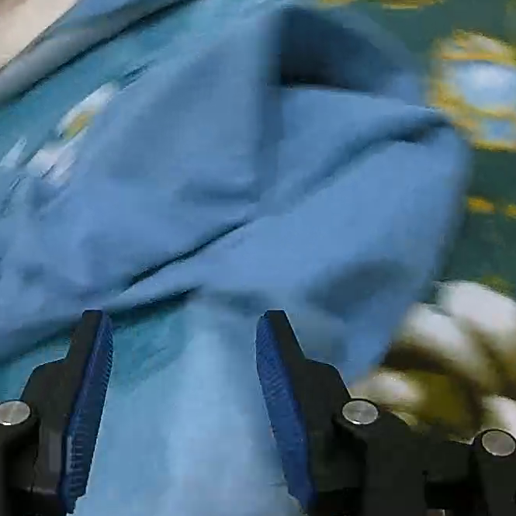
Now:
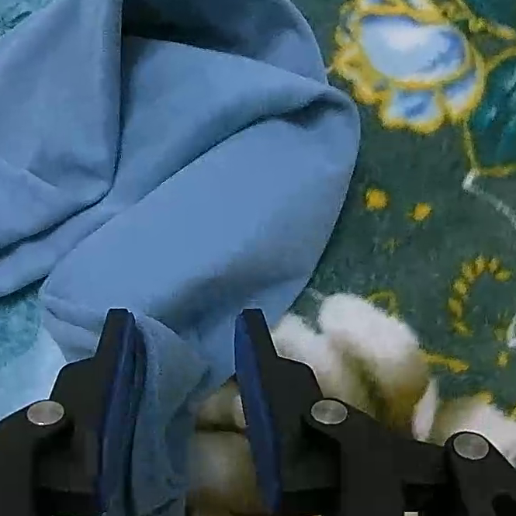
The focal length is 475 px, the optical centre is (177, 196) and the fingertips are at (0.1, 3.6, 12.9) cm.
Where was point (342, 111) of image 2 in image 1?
[451, 132]
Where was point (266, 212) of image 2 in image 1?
[394, 217]
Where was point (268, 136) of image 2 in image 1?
[393, 155]
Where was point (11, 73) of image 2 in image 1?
[146, 119]
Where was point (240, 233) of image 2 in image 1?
[373, 236]
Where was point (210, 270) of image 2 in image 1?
[350, 269]
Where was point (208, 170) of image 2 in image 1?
[344, 187]
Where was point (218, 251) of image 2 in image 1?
[356, 253]
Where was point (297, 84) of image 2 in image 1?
[416, 112]
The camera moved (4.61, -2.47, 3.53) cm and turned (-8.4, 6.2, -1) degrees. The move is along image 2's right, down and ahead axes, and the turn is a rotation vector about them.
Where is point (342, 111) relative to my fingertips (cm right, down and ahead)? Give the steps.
Same point in image 1: (451, 132)
Lens distortion: too large to triangulate
Depth ≈ 16.4 cm
Right of the camera ≈ 6.0 cm
Down from the camera ≈ -3.1 cm
From the fingertips = (right, down, depth) - fingertips = (6.0, -3.1, 16.4) - (0.1, 3.6, 12.9) = (5.9, -6.7, 3.5) cm
Is that point where the fingertips would close? no
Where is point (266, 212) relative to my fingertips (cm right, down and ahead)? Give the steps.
Same point in image 1: (394, 217)
Lens distortion: too large to triangulate
Depth ≈ 16.1 cm
Right of the camera = (x - centre x) · depth / focal length = (266 - 177) · 16.1 / 475 = 3.0 cm
Down from the camera = (y - centre y) · depth / focal length = (212 - 196) · 16.1 / 475 = 0.5 cm
From the fingertips = (right, down, depth) - fingertips = (3.0, 0.5, 16.1) - (0.1, 3.6, 12.9) = (2.9, -3.1, 3.2) cm
Is that point where the fingertips would close? no
